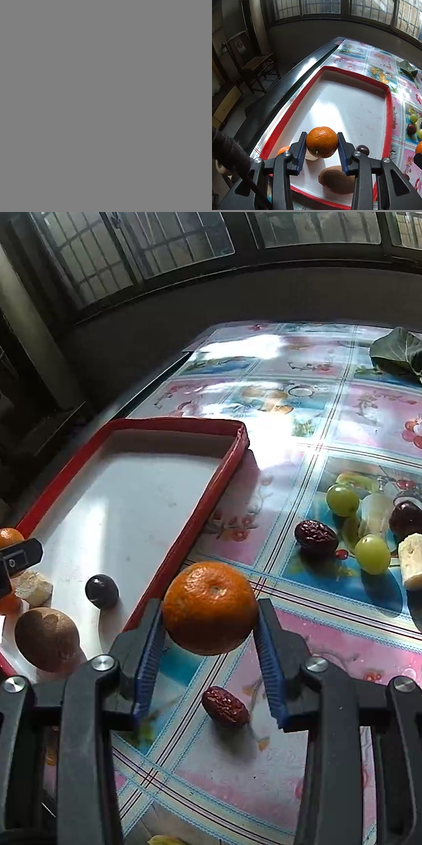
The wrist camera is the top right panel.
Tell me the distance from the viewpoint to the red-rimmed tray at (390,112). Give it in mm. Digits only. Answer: 187
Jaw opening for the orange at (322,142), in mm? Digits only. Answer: 34
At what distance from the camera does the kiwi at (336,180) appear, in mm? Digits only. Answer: 107
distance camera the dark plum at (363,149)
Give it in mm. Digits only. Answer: 145
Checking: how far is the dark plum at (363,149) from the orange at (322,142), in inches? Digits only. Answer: 3.6
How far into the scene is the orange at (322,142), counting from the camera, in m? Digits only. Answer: 0.095
